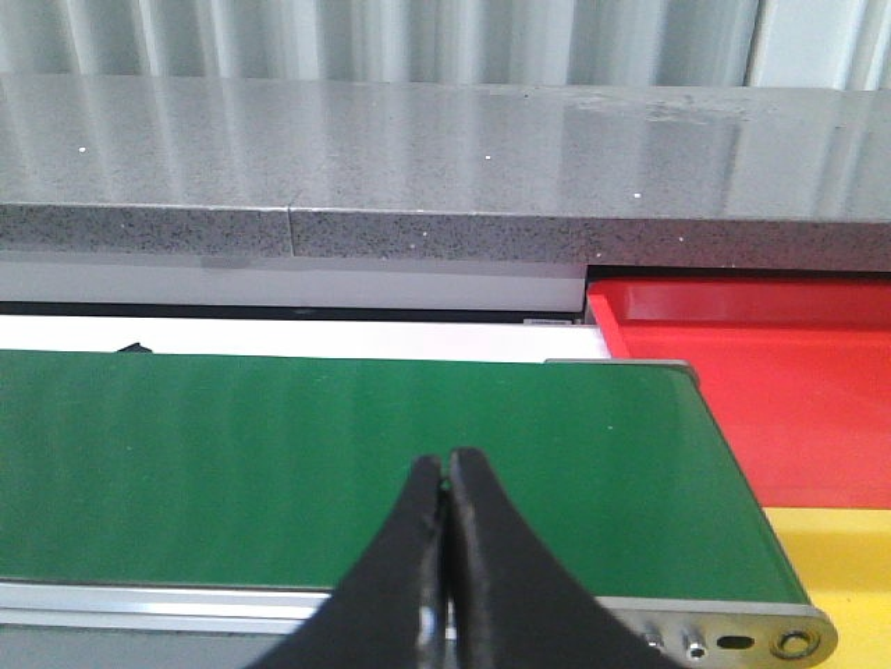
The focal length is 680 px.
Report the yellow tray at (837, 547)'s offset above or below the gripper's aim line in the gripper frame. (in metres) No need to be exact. It's 0.13 m down.
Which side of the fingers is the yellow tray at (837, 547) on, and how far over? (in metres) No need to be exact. Estimate: 0.17 m right.
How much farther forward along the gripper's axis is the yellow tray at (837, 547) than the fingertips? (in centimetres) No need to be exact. I'd say 16 cm.
